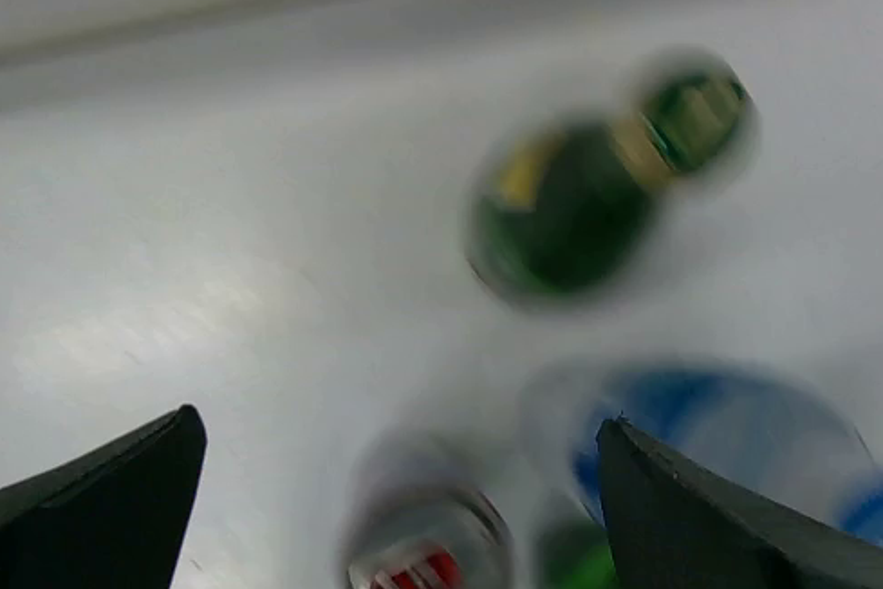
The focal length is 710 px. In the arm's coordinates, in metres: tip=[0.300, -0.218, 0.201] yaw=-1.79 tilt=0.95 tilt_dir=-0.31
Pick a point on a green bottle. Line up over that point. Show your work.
Green bottle: at (569, 203)
Going straight down, the gripper lands at: (369, 409)
Error right in the image ~ 0.054 m
Error up in the image ~ 0.064 m
Image right, in the arm's axes = (cos(yaw), sin(yaw)) = (cos(-1.79), sin(-1.79)) = (-0.217, -0.976)
Image up, in the arm's axes = (-sin(yaw), cos(yaw)) = (0.976, -0.217)
Move = error right * image right + error up * image up = 0.054 * (-0.217, -0.976) + 0.064 * (0.976, -0.217) = (0.051, -0.067) m
Goal = tip + move = (0.300, -0.218) + (0.051, -0.067) = (0.351, -0.285) m
Length of the move = sqrt(0.051**2 + (-0.067)**2) = 0.084 m
Lined up already (within 0.02 m)? 0.084 >= 0.02, so no
